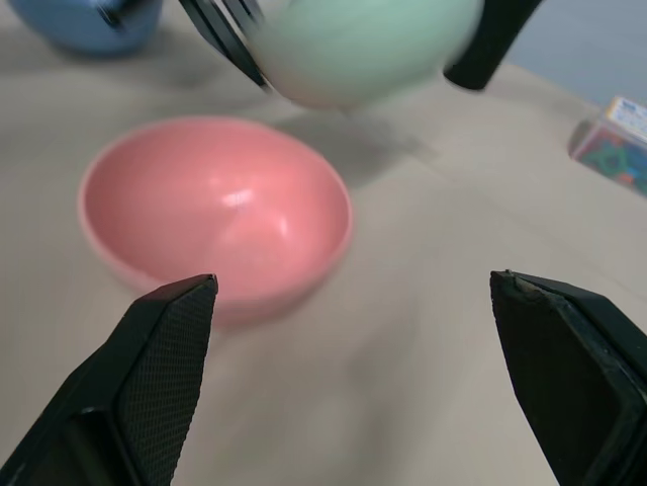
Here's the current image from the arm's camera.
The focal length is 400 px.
Input: What depth would a depth sensor at the camera report for pixel 289,338? In centimeters, please. A rough figure will do. Write numbers in words.
Output: twenty-two centimetres
Input: Can you see whether pixel 561,137 or pixel 632,337 is farther from the camera?
Output: pixel 561,137
Input: Give me the direct distance from pixel 340,235 to pixel 289,338. In centimeters, please. A rough figure will do. Write numbers in words.
Output: six centimetres
Input: Of pixel 487,192 and pixel 340,235, which one is farther from the camera?
Output: pixel 487,192
